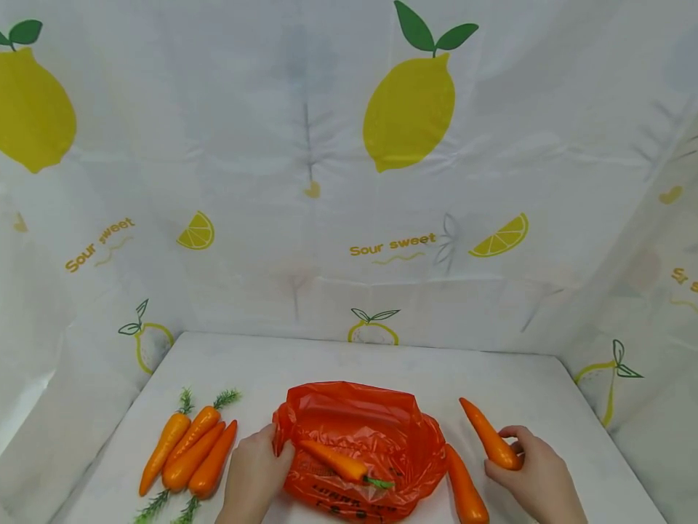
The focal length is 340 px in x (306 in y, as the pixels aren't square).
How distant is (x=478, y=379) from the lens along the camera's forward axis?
0.795m

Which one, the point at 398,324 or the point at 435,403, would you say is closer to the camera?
the point at 435,403

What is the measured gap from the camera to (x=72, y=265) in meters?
0.602

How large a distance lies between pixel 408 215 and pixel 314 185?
18.1cm

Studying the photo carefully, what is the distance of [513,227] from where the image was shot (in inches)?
26.58

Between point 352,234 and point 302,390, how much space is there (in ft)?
1.124

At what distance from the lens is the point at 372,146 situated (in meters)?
0.552

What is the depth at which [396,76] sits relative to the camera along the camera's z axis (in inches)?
19.40

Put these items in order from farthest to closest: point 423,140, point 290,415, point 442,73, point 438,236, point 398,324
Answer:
point 398,324 → point 438,236 → point 290,415 → point 423,140 → point 442,73

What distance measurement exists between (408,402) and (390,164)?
474mm

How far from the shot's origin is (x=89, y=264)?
631 millimetres

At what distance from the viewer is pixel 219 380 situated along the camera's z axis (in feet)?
2.510

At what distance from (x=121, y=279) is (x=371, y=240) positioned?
1.782 ft

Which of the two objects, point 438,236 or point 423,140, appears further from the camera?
point 438,236

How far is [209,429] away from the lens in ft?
2.148

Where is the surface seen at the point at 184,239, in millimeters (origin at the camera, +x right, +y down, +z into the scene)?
(-346, -52, 696)

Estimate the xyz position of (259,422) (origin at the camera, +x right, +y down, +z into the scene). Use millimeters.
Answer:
(-184, 366, 688)

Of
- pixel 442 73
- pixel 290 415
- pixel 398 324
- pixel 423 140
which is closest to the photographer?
pixel 442 73

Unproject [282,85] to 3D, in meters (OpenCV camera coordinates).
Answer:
(-0.101, -0.295, 0.508)

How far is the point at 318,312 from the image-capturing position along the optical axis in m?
0.823

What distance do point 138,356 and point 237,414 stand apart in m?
0.283

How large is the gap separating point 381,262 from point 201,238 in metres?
0.376

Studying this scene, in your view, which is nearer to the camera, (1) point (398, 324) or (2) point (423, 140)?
(2) point (423, 140)
